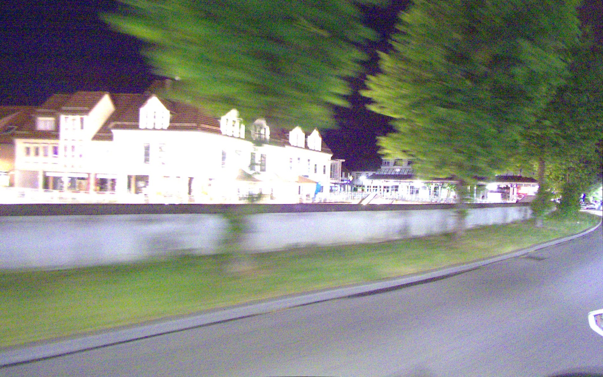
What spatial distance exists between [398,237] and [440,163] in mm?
2683

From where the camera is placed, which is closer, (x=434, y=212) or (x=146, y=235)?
(x=146, y=235)

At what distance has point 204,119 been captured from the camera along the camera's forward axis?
1239 inches

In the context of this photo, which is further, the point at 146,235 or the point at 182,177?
the point at 182,177

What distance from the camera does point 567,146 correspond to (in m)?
12.6

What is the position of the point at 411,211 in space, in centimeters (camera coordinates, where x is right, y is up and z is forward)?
(358, -66, 1024)

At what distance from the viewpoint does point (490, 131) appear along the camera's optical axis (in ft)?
25.7

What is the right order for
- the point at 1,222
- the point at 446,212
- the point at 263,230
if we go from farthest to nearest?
1. the point at 446,212
2. the point at 263,230
3. the point at 1,222

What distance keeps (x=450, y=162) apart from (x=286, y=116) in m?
8.36

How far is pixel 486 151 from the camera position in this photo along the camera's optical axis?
722 cm

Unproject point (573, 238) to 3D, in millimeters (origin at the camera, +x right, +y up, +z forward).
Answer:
(9254, -1573, 10633)

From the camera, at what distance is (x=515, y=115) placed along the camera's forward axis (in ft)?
24.8

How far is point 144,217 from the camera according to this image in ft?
19.0

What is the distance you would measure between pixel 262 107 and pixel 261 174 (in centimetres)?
103

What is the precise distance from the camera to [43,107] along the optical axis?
3371 cm

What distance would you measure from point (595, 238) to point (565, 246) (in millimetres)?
3377

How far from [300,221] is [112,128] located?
32.9 meters

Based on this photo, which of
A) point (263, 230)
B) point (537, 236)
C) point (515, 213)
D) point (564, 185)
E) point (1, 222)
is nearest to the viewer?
point (1, 222)

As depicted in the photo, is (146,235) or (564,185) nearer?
(146,235)

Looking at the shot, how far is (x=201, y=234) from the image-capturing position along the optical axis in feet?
20.9

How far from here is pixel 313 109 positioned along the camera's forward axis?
471cm

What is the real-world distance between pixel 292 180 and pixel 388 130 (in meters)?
24.6

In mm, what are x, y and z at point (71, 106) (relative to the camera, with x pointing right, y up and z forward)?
(-24150, 8353, 32114)
